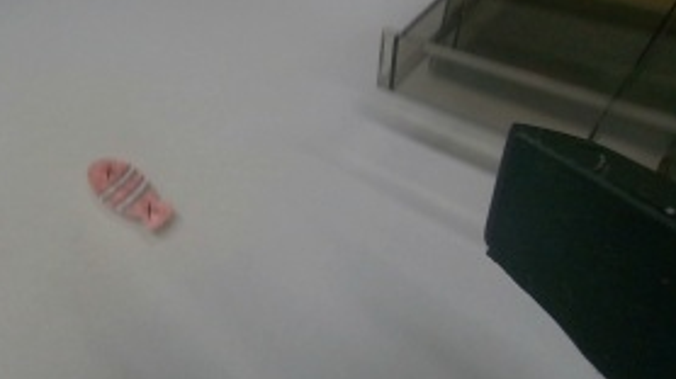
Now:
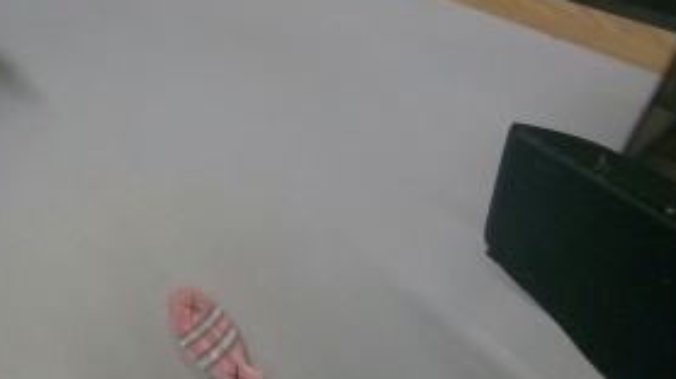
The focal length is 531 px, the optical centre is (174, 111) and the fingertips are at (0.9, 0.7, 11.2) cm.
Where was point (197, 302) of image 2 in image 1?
[113, 167]
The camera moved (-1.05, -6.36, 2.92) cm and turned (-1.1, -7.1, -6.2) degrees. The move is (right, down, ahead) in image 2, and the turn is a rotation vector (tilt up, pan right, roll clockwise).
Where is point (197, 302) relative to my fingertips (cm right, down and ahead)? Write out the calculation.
Same point in image 1: (113, 167)
Lens distortion: small
With the camera's turn undone = (113, 167) rotated by (1.1, 7.1, 6.2) degrees = (174, 153)
Shift in y = 153 − 302 = -149 px
Pixels from centre = 153 − 111 = 42 px
Depth = (focal length × move down − pixels from centre × move ahead) / shift = (531 × (-6.36) − 42 × 2.92) / (-149) = (-3377.16 − 122.64) / (-149) = -3499.8 / (-149) = 23.5 cm
Right of the camera = (x − centre x) × depth / focal length = (197 − 174) × 23.5 / 531 = 1.0 cm
Down from the camera = (y − centre y) × depth / focal length = (302 − 111) × 23.5 / 531 = 8.5 cm
From the fingertips = (right, down, depth) − fingertips = (1.0, 8.5, 23.5) − (0.9, 0.7, 11.2) = (0.1, 7.8, 12.3) cm
Would closing now pinch that exact spot? no
